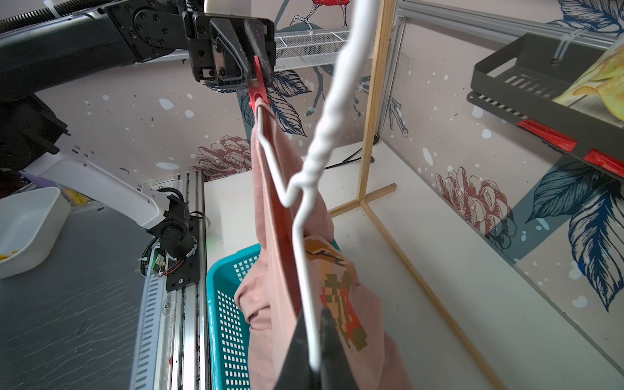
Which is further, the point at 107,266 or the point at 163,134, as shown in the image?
the point at 163,134

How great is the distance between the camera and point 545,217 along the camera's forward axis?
0.498m

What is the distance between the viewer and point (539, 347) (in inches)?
16.85

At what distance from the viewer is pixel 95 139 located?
0.631 meters

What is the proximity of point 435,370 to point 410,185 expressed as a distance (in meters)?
0.478

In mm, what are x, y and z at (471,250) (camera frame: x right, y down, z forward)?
(414, 141, 570)

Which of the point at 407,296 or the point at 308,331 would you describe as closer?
the point at 308,331

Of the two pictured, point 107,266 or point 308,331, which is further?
point 107,266

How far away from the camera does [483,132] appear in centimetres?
58.0

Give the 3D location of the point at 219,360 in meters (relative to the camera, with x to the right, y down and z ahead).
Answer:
(-0.148, 0.247, 0.344)

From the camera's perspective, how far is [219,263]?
0.445 meters

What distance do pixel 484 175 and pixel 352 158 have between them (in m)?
0.404

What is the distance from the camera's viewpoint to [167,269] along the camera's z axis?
533 millimetres

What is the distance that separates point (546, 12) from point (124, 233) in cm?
109.0

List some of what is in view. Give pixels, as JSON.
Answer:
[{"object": "red clothespin", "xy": [257, 92]}]

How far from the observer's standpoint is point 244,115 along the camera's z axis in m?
0.737

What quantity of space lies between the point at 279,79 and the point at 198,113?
276 millimetres

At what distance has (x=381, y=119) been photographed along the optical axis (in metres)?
0.924
